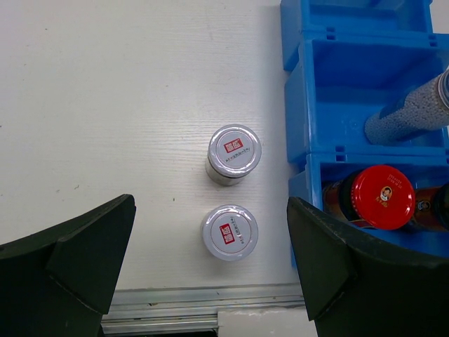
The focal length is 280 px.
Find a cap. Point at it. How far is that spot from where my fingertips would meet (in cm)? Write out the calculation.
Where the fingertips would meet: at (209, 202), depth ≈ 14.9 cm
Cap: at (382, 193), depth ≈ 27.5 cm
Forward = object depth - fingertip depth = 27.5 - 14.9 = 12.6 cm
Right of the fingertips ≈ 17.0 cm
Down from the fingertips ≈ 0.6 cm
Total distance = sqrt(forward^2 + right^2 + down^2) = sqrt(12.6^2 + 17.0^2 + 0.6^2) = 21.2 cm
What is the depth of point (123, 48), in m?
0.427
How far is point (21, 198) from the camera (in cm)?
37.7
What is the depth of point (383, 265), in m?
0.061
